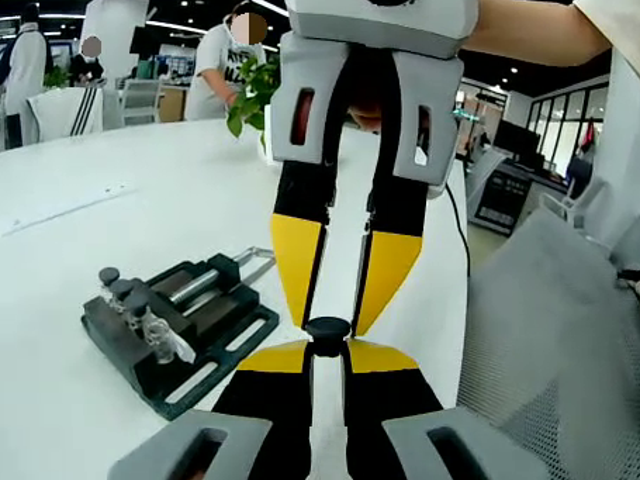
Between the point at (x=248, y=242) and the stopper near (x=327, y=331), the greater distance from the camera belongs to the point at (x=248, y=242).
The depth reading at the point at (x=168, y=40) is 4.071 m.
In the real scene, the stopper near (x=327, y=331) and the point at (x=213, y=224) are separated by 0.352 m, point to point.
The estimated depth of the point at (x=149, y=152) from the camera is 0.678 m.
